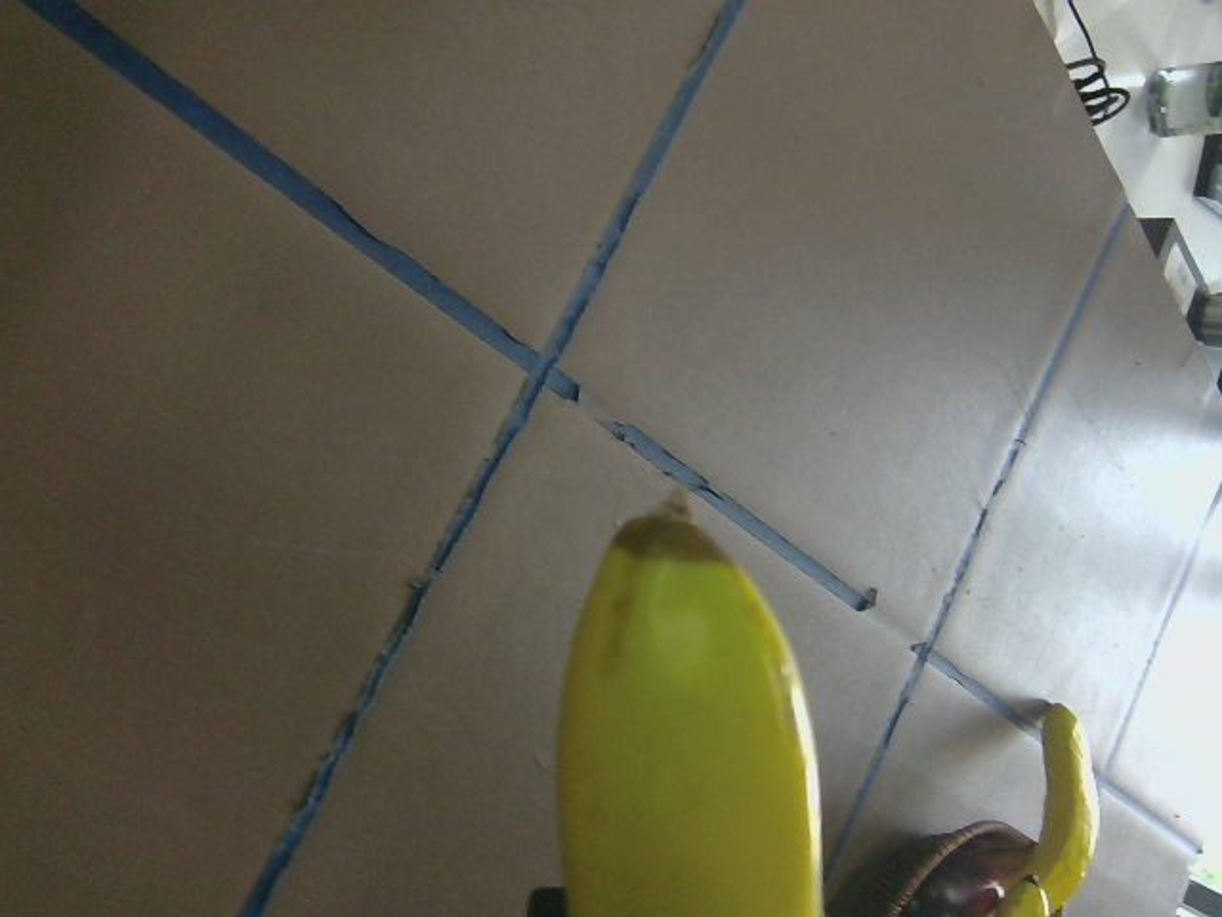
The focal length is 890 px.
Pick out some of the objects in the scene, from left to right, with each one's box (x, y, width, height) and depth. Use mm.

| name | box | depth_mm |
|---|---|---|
| yellow banana | [559, 501, 264, 416] | 127 |
| brown wicker bowl | [829, 821, 206, 96] | 636 |
| yellow banana | [999, 705, 101, 212] | 677 |

